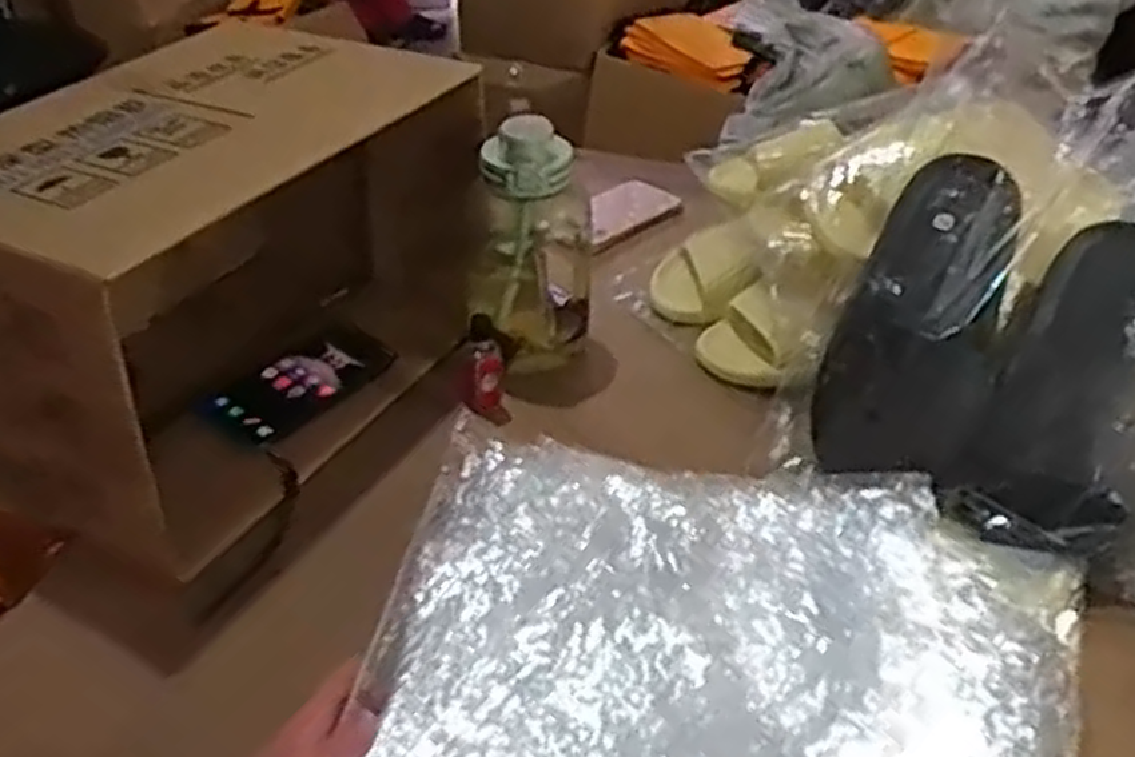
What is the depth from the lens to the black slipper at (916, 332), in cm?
75.8
